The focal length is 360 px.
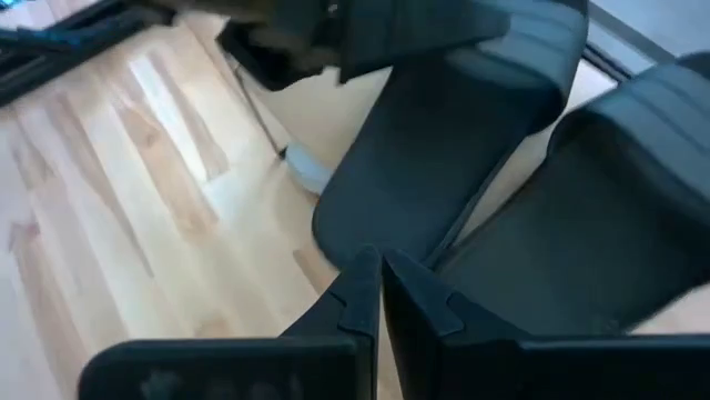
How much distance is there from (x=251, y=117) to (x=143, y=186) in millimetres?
149

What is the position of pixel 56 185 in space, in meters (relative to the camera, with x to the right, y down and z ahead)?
(-0.360, -0.019, 0.430)

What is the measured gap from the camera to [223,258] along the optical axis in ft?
1.251

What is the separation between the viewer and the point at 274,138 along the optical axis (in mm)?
432

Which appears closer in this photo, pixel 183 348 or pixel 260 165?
pixel 183 348

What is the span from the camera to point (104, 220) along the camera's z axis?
40.8 cm

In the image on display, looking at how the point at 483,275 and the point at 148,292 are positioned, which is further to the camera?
the point at 148,292

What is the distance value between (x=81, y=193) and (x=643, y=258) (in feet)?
1.739

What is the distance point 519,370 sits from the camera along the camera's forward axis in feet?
0.117

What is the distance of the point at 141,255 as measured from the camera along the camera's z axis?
1.276 feet

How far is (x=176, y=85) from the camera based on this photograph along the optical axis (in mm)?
472

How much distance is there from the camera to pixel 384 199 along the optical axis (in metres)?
0.214

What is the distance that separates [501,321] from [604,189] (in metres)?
0.171

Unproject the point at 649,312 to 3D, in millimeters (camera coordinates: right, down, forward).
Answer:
(146, 55, 177)

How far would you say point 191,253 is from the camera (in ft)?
1.264
